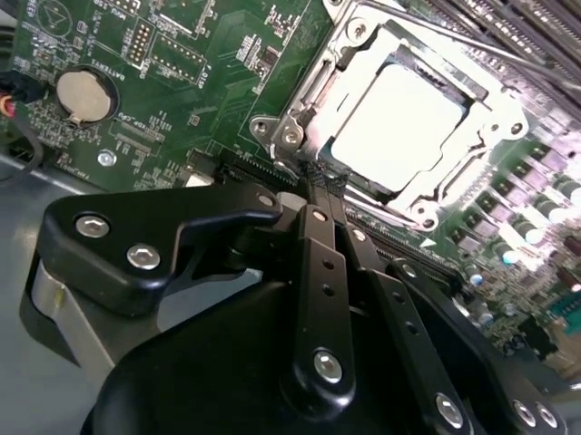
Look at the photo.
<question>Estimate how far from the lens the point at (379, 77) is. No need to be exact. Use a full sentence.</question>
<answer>The estimated depth of the point at (379, 77) from the camera is 13 centimetres.</answer>
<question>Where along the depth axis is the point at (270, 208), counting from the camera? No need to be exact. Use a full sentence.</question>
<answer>Seen from the camera, the point at (270, 208) lies at a depth of 11 centimetres.</answer>
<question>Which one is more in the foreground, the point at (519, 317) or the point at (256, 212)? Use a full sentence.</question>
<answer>In the depth comparison of the point at (519, 317) and the point at (256, 212), the closer one is the point at (256, 212).</answer>
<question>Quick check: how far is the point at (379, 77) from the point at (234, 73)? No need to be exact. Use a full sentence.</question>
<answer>The straight-line distance between the point at (379, 77) and the point at (234, 73) is 6 centimetres.</answer>
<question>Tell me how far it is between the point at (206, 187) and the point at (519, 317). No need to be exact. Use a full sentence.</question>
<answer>The straight-line distance between the point at (206, 187) and the point at (519, 317) is 21 centimetres.</answer>
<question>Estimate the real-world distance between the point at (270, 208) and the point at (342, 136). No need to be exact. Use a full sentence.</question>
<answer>The point at (270, 208) and the point at (342, 136) sit about 5 centimetres from each other.</answer>
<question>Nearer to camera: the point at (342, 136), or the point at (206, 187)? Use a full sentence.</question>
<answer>The point at (342, 136) and the point at (206, 187) differ in depth, and the closer of them is the point at (206, 187).</answer>
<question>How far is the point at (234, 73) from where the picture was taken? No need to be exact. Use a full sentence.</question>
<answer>The picture puts the point at (234, 73) at a depth of 14 centimetres.</answer>
